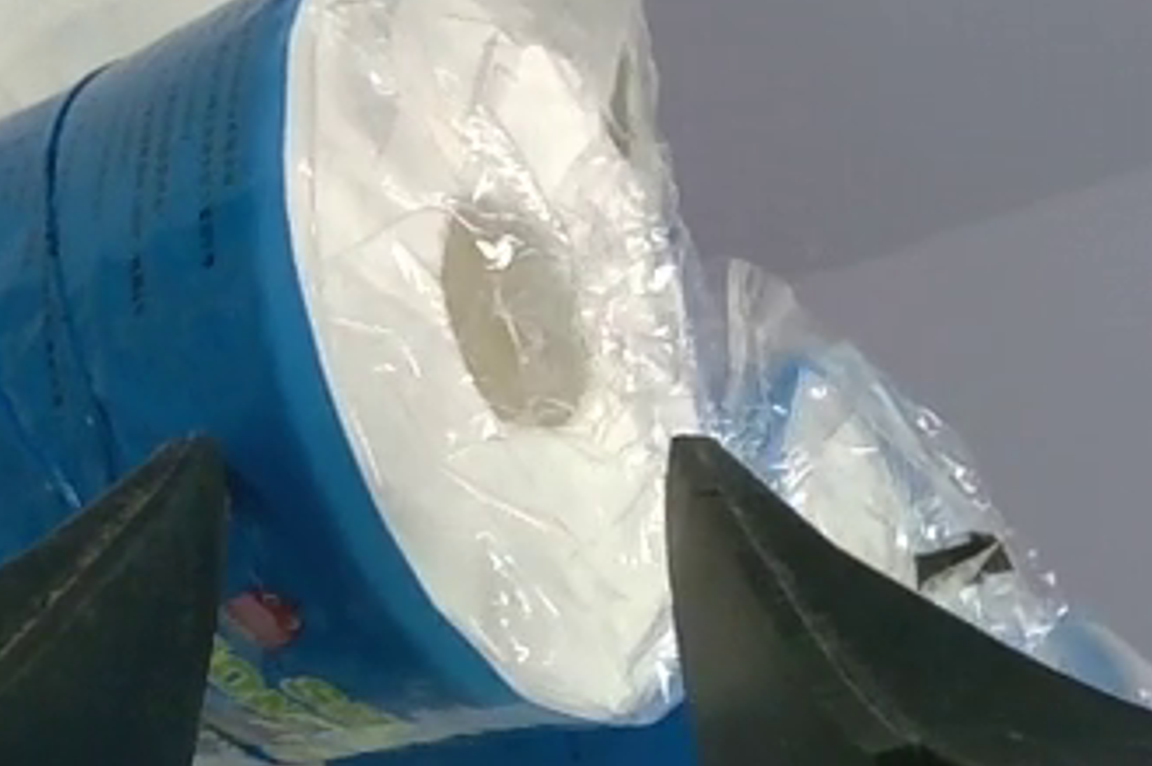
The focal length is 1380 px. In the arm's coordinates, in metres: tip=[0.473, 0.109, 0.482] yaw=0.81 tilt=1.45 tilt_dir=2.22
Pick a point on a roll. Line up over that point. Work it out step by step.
Roll: pixel (351, 232)
Spot straight below the gripper: (388, 472)
Gap right in the image ≈ -0.010 m
Gap up in the image ≈ 0.026 m
Image right, in the arm's axes = (cos(yaw), sin(yaw)) = (cos(0.81), sin(0.81)) = (0.689, 0.724)
Image up, in the arm's axes = (-sin(yaw), cos(yaw)) = (-0.724, 0.689)
Move = gap right × image right + gap up × image up = -0.010 × (0.689, 0.724) + 0.026 × (-0.724, 0.689) = (-0.026, 0.011) m
Target = tip + move = (0.473, 0.109) + (-0.026, 0.011) = (0.447, 0.120) m
Distance to move = √((-0.026)² + 0.011²) = 0.028 m
Lined up before moving (within 0.02 m)? 0.028 ≥ 0.02, so no
